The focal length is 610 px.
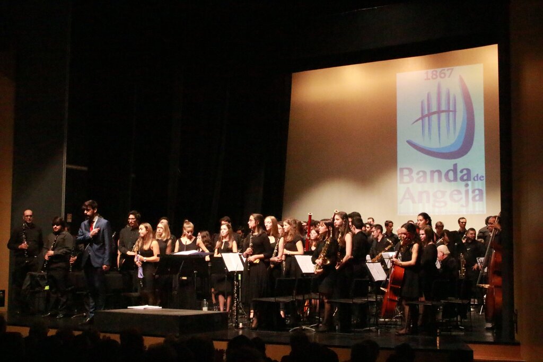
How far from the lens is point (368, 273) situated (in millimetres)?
8953

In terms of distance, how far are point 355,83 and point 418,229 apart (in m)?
6.71

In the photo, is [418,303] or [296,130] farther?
[296,130]

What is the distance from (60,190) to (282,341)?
5538 millimetres

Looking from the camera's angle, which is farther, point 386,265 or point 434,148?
point 434,148

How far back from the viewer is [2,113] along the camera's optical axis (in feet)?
36.3

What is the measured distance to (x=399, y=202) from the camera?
45.9 feet

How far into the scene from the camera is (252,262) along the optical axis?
27.6 feet

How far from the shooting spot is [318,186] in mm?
15266

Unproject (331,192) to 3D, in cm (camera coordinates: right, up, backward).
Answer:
(150, -29, -1507)

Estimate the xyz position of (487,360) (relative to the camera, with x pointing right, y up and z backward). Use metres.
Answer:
(2.44, -2.03, -6.86)

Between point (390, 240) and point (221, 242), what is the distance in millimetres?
3495

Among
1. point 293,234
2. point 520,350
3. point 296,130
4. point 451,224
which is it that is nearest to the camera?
point 520,350

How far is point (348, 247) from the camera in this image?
7.84 meters

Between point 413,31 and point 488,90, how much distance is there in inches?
136

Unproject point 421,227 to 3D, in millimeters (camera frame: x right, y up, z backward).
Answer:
(1989, -617, -8008)

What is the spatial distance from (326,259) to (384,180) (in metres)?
6.73

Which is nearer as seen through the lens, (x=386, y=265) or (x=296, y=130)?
(x=386, y=265)

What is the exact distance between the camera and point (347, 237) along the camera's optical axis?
7887 mm

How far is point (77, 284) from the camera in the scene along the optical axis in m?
9.63

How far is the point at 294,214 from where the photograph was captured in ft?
50.9

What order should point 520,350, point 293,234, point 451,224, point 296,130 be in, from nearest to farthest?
point 520,350 → point 293,234 → point 451,224 → point 296,130

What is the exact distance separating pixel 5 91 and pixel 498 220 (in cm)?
873
